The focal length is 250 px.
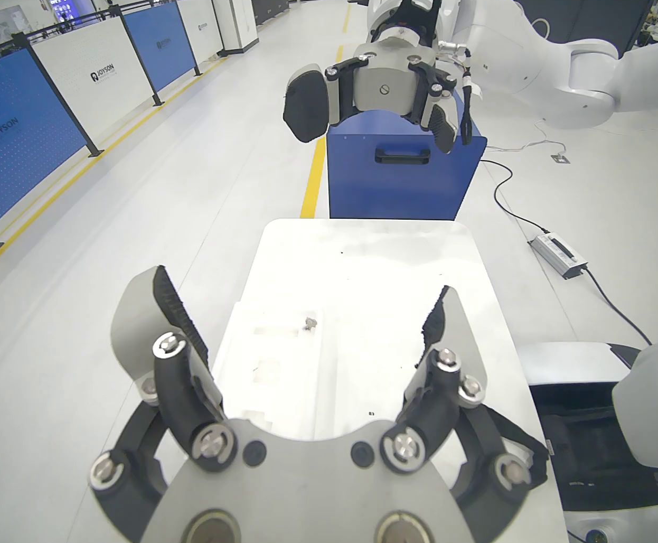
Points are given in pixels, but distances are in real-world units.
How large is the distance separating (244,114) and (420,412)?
3.541 metres

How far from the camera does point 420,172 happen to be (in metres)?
0.714

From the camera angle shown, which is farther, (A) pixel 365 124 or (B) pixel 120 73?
(B) pixel 120 73

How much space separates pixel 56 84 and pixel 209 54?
3.284 meters

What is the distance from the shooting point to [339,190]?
79.0 cm

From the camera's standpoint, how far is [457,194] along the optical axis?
29.64 inches

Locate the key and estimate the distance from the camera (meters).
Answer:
(309, 324), 0.519 meters

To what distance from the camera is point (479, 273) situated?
633 mm

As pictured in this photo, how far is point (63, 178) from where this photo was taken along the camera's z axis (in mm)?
2269

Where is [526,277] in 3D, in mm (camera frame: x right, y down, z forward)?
(1042, 29, 1354)

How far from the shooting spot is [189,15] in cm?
370.8

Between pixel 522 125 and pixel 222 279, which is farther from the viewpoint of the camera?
pixel 522 125

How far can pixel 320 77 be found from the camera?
208 millimetres

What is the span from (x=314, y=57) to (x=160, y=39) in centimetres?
240.2

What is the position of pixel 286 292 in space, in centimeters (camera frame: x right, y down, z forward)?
(-10.4, 5.2, 61.3)

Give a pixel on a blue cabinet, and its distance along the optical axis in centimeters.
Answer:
(403, 175), 72.6 centimeters

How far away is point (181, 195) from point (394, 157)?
6.156 feet

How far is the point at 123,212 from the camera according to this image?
6.032ft

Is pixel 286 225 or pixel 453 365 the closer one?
pixel 453 365
